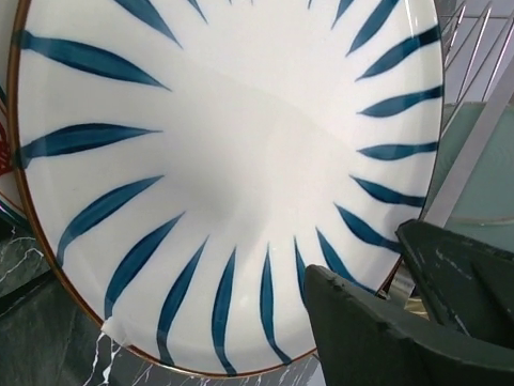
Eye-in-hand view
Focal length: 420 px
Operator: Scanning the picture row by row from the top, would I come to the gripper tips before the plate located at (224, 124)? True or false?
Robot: false
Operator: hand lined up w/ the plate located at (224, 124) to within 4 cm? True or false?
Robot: true
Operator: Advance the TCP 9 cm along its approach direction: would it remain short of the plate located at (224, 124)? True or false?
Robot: false
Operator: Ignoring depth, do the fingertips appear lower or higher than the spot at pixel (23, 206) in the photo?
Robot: lower
